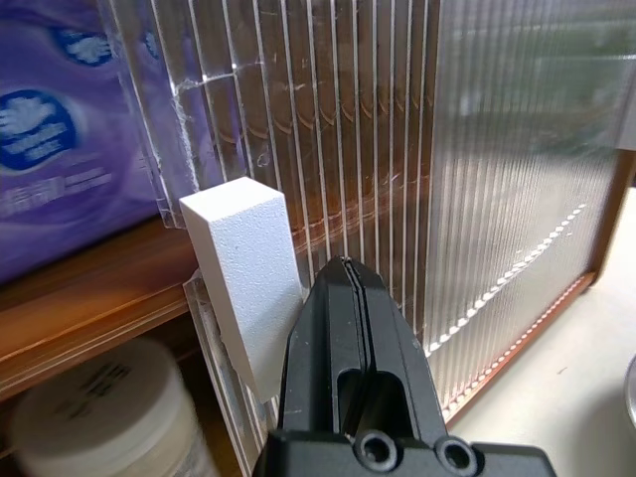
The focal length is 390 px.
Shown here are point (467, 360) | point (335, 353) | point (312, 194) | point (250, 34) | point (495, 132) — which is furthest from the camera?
point (467, 360)

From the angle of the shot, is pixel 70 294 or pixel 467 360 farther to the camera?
pixel 467 360

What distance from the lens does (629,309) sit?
10.25 inches

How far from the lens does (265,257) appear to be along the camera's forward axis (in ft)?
0.277

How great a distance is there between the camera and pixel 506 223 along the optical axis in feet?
0.637

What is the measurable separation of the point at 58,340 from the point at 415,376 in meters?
0.088

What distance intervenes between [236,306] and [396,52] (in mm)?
92

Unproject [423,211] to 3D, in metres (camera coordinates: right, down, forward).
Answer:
(0.042, -0.011, 0.154)

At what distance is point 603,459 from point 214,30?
0.243 m

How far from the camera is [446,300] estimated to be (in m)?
0.188

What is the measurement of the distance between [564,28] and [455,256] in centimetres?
10.9

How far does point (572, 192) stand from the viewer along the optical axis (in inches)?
8.86

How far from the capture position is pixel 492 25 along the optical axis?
0.473 feet

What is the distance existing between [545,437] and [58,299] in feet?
0.742

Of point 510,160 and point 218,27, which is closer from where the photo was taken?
point 218,27

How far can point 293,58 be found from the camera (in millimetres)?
103

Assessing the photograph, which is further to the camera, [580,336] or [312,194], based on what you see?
[580,336]

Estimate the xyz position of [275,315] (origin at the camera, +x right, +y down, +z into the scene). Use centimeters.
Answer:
(-1.0, 1.8, 9.1)

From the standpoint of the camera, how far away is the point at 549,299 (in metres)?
0.258

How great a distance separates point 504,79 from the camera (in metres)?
0.158

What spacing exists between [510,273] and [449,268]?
0.059 meters

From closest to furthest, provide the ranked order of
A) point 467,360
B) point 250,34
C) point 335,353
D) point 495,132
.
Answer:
point 335,353
point 250,34
point 495,132
point 467,360

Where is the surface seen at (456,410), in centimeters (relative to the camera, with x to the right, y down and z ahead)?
(7.6, 9.4, 21.2)
